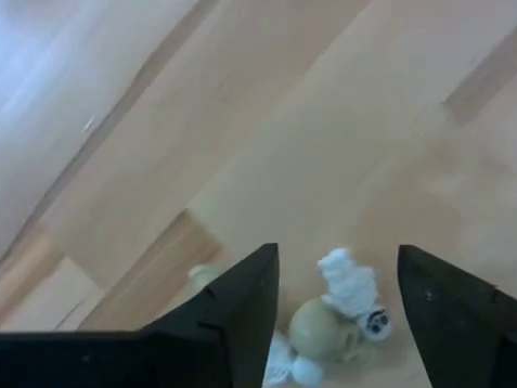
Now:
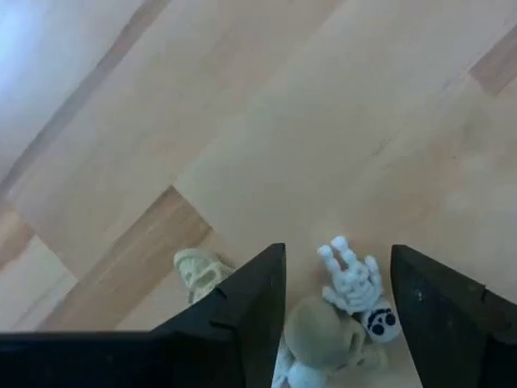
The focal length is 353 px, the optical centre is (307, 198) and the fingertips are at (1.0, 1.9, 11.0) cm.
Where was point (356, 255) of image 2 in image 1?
[355, 265]
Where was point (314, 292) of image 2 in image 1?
[315, 297]
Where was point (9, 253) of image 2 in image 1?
[43, 271]
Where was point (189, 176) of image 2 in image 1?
[200, 200]
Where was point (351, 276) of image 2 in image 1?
[350, 283]
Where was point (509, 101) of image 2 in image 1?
[476, 131]
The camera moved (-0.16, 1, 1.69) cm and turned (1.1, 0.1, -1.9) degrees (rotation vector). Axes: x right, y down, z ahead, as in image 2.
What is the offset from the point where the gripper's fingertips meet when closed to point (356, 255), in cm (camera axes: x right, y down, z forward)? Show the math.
Same point in image 1: (355, 265)
Lens distortion: small
With the camera's turn undone = (355, 265) rotated by (-1.1, -0.1, 1.9) degrees = (352, 274)
Shift in y = 274 - 255 = 19 px
Pixels from centre = 274 - 198 = 76 px
Depth = (focal length * move down - pixels from centre * move ahead) / shift = (353 * 1 - 76 * 1.69) / 19 = (353 - 128.44) / 19 = 224.56 / 19 = 11.8 cm
Right of the camera = (x - centre x) * depth / focal length = (356 - 307) * 11.8 / 353 = 1.6 cm
Down from the camera = (y - centre y) * depth / focal length = (255 - 198) * 11.8 / 353 = 1.9 cm
Offset = (right, down, depth) - fingertips = (1.6, 1.9, 11.8) - (1.0, 1.9, 11.0) = (0.6, 0.0, 0.8) cm
Between the fingers? maybe
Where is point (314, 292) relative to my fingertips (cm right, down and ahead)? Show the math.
Same point in image 1: (315, 297)
Lens distortion: small, but there's too little parallax to triangulate reliably
Depth by eye: about 12.0 cm
Right of the camera = (x - centre x) * depth / focal length = (314 - 307) * 12.0 / 353 = 0.2 cm
Down from the camera = (y - centre y) * depth / focal length = (292 - 198) * 12.0 / 353 = 3.2 cm
Offset = (right, down, depth) - fingertips = (0.2, 3.2, 12.0) - (1.0, 1.9, 11.0) = (-0.8, 1.3, 1.0) cm
Between the fingers? maybe
